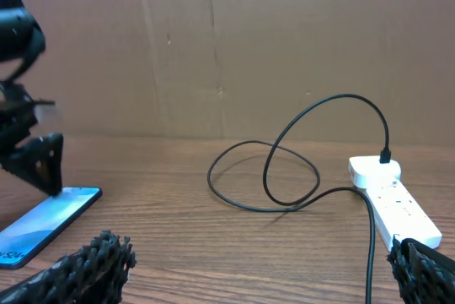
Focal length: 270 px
Based on this wrist cam shot, is the phone seen at (29, 235) left of where the TCP is now? Return a boolean.

true

How far must the end effector move forward until its tips are level with the phone seen at (29, 235)? Reply in plain English.

The fingertips would draw level with the phone seen at (29, 235) after a forward move of 20.3 centimeters.

